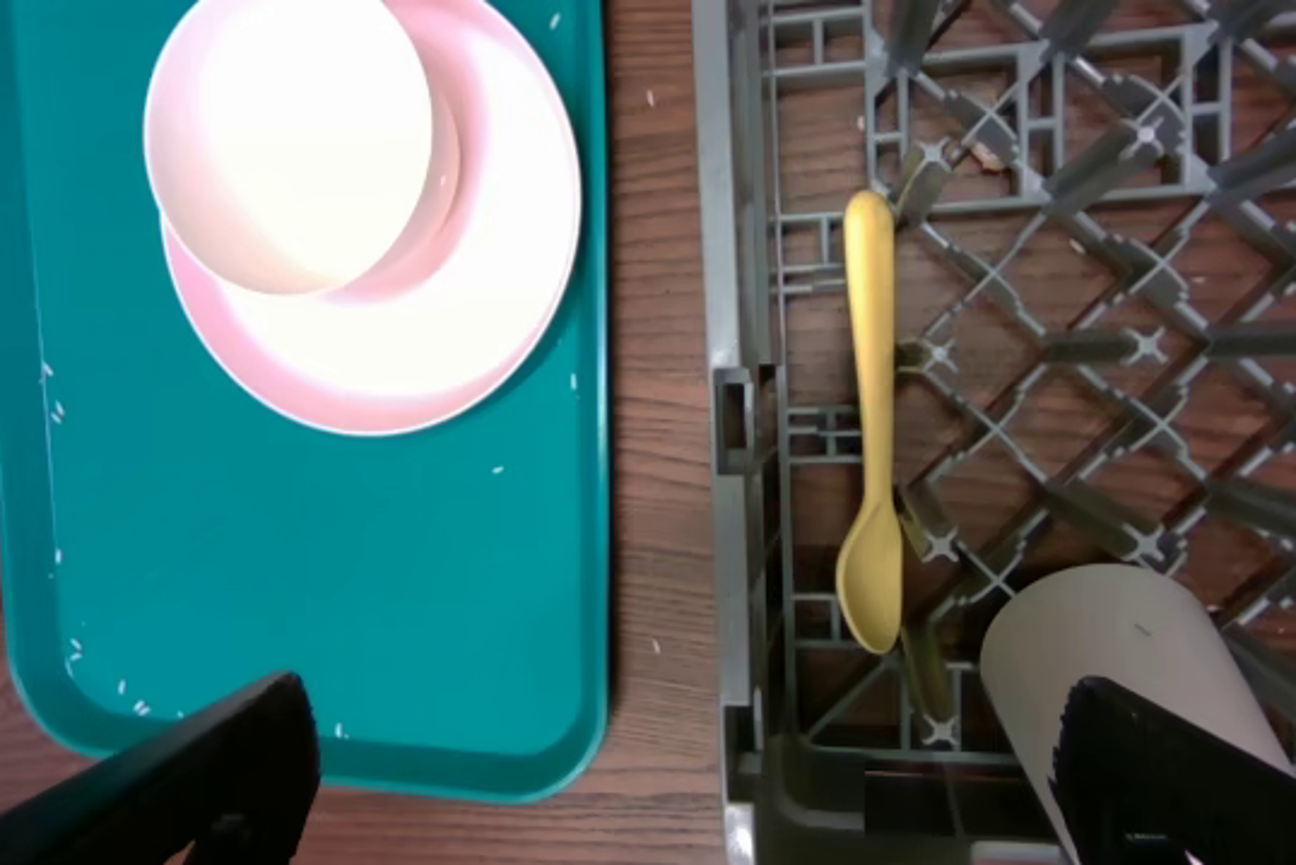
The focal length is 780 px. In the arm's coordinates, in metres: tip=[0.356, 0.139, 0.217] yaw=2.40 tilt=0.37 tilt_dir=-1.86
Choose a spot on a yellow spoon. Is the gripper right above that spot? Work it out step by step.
Yellow spoon: at (870, 434)
Where the gripper would land: (762, 508)
Gap right in the image: about 0.033 m
Gap up in the image: about 0.016 m
Image right, in the arm's axes = (cos(yaw), sin(yaw)) = (cos(2.40), sin(2.40)) = (-0.737, 0.675)
Image up, in the arm's axes = (-sin(yaw), cos(yaw)) = (-0.675, -0.737)
Move = gap right * image right + gap up * image up = 0.033 * (-0.737, 0.675) + 0.016 * (-0.675, -0.737) = (-0.035, 0.010) m
Target = tip + move = (0.356, 0.139) + (-0.035, 0.010) = (0.321, 0.149) m
Length of the move = sqrt((-0.035)^2 + 0.010^2) = 0.036 m
Lined up (within 0.02 m)? 0.036 >= 0.02, so no
